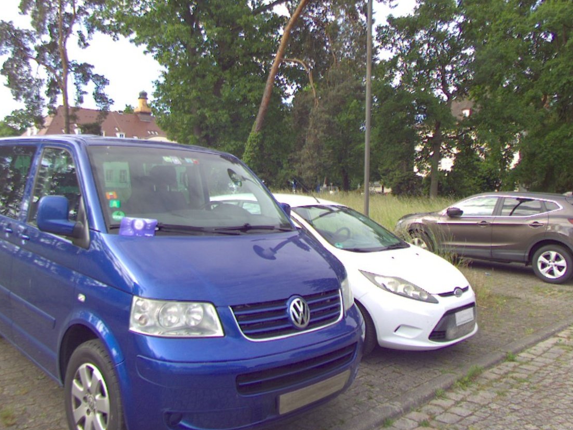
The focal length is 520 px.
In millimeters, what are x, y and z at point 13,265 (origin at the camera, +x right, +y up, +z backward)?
(-2080, -369, -3830)

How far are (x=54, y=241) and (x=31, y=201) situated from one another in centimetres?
61

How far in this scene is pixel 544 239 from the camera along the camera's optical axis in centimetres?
979

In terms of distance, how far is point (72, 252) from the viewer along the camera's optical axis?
3.21 metres

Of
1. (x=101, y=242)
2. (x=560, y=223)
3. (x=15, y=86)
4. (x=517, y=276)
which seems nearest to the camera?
(x=101, y=242)

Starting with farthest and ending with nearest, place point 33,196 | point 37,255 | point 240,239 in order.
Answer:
1. point 33,196
2. point 37,255
3. point 240,239

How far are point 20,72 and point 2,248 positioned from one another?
47.2 metres

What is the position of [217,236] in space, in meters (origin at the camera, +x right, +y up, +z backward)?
(-0.44, -0.13, -3.21)

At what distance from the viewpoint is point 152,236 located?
3.02 metres

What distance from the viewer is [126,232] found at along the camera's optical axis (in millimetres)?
3072

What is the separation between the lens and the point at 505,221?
1025cm

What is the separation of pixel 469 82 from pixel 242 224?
4276 centimetres

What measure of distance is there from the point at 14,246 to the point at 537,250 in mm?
9156

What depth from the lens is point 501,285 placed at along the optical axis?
9227 mm

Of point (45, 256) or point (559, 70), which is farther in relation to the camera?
point (559, 70)

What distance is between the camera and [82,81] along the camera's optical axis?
46.0 metres

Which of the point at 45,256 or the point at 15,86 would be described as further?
the point at 15,86

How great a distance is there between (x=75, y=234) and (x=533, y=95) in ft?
167

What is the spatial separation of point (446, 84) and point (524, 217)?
34779 millimetres

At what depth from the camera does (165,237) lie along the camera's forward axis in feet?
9.87

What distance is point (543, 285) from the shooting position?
30.9 feet

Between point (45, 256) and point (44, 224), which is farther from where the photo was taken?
point (45, 256)

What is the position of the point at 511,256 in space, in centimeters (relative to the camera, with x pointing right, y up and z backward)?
(439, -78, -1061)
